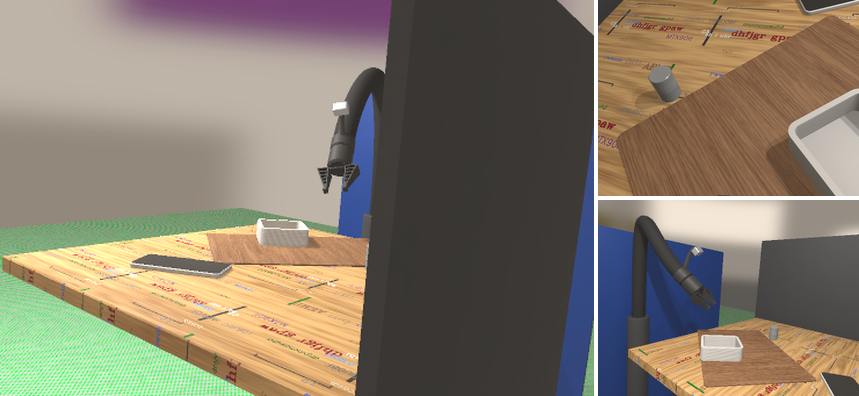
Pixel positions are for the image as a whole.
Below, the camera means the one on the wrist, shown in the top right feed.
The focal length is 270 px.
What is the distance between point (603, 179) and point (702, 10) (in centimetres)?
35.8

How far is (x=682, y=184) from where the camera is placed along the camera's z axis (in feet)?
1.04

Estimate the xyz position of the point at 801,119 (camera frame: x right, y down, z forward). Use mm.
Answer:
(80, 24, 296)

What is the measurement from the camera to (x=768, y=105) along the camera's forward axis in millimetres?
361

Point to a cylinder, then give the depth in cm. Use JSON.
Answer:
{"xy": [665, 83], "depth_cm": 37.4}

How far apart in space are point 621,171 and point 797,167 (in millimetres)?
221

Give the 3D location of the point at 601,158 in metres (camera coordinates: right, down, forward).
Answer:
(-0.174, 0.083, 0.366)

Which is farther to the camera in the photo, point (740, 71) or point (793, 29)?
point (793, 29)

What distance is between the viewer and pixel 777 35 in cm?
44.9

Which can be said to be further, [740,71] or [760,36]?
[760,36]

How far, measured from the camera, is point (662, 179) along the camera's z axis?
1.068 feet

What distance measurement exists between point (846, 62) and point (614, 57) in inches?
15.75

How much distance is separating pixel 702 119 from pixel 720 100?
0.04 metres

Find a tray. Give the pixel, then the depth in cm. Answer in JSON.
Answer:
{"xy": [843, 151], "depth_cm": 29.9}

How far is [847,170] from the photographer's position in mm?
286

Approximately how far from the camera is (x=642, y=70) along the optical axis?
0.46 meters

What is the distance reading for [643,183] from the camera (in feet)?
1.07

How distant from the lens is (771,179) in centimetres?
29.9
